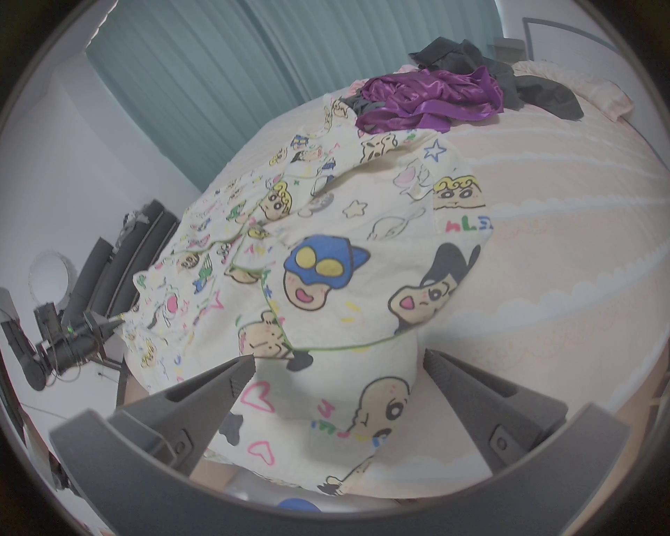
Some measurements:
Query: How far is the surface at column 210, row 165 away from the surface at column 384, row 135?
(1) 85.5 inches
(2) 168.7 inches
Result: 1
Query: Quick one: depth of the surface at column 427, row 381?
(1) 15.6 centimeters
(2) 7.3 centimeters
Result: 2
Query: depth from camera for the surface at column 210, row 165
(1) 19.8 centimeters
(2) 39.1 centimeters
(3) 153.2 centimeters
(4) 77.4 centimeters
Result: 3
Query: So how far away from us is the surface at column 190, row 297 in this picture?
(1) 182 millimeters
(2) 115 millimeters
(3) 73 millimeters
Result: 1
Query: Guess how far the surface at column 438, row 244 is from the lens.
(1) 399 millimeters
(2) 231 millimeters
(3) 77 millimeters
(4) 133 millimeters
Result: 3
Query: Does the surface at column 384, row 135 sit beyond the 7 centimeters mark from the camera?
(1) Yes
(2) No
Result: 1
